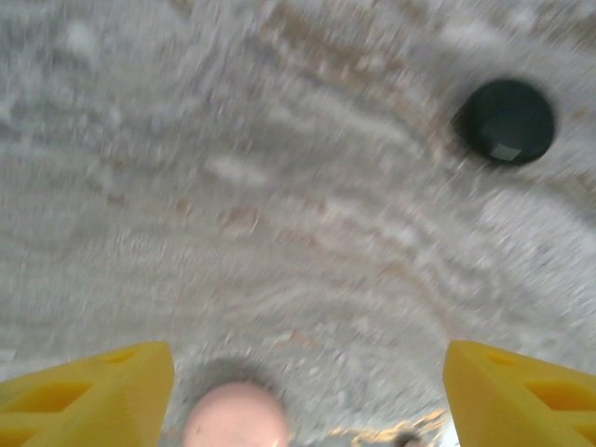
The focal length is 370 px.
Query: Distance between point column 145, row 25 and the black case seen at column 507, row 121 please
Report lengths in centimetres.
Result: My estimate is 20.0 centimeters.
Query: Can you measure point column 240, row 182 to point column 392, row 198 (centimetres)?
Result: I'd say 8.2 centimeters.
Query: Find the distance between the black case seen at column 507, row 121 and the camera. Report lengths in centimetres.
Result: 18.7 centimeters, roughly.
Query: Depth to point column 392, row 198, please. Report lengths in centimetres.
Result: Somewhere near 19.9 centimeters.
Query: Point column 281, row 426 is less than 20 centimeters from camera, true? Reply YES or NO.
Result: YES.
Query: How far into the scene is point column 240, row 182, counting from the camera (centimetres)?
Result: Roughly 19.4 centimeters from the viewpoint.
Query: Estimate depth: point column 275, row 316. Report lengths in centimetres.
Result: Roughly 19.0 centimeters.
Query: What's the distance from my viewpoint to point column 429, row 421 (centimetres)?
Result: Roughly 19.0 centimeters.
